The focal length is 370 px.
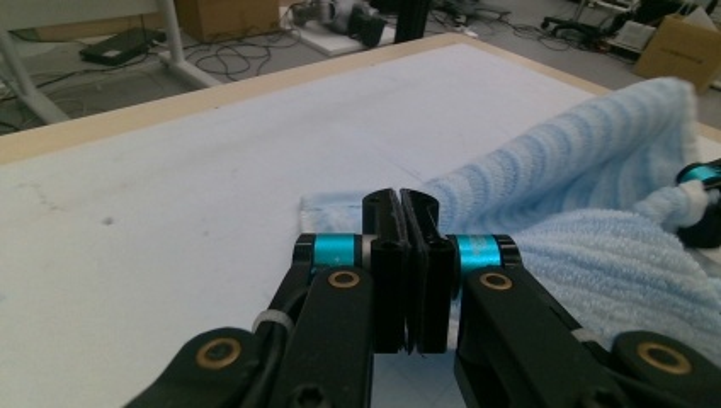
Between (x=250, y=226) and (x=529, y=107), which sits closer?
(x=250, y=226)

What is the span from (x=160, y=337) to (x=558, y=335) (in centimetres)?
16.9

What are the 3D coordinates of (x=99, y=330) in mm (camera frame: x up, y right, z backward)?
(-58, -118, -166)

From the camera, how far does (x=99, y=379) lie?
0.496ft

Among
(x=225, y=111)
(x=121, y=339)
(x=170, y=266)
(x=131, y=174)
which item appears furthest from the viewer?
(x=225, y=111)

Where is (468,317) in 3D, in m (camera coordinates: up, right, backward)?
(-0.022, 0.021, -0.072)

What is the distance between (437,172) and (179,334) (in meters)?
0.206

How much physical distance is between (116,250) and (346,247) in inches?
6.80

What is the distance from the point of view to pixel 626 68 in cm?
257.5

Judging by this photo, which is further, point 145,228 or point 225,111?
point 225,111

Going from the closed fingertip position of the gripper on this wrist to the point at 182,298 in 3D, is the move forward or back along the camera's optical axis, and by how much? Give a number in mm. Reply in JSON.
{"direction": "forward", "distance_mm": 71}

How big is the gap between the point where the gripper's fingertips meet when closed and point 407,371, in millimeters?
90

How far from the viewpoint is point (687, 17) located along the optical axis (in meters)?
2.312

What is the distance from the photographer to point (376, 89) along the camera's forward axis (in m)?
0.392

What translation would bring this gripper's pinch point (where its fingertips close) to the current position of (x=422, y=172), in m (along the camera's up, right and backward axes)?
(0.030, 0.039, -0.174)

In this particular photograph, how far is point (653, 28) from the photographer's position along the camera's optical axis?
8.413ft

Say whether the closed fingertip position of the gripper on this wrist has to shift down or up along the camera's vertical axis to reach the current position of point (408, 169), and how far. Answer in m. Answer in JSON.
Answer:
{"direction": "up", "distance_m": 0.033}

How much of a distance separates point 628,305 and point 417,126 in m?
0.240

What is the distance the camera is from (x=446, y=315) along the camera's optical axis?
3.23 inches

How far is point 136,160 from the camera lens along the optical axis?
0.852 feet

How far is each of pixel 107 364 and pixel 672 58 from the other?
317.9 centimetres

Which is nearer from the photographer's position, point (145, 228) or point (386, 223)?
point (386, 223)

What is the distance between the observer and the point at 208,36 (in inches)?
80.09

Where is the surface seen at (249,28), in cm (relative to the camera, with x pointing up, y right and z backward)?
(102.9, -64.8, -216.1)

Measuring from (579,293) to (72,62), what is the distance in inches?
87.27

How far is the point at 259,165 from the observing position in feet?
0.888

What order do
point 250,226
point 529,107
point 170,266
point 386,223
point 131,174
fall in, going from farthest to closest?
1. point 529,107
2. point 131,174
3. point 250,226
4. point 170,266
5. point 386,223
